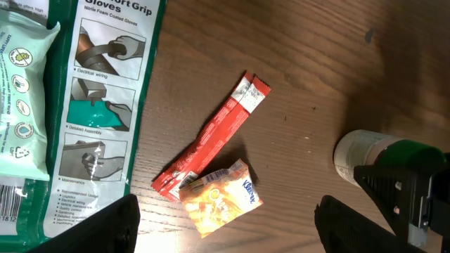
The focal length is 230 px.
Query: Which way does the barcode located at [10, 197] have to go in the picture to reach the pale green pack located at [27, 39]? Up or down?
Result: up
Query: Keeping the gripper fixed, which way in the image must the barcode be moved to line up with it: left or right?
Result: right
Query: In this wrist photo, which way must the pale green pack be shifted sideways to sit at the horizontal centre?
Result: right
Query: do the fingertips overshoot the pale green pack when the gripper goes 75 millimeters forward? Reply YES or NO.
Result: NO
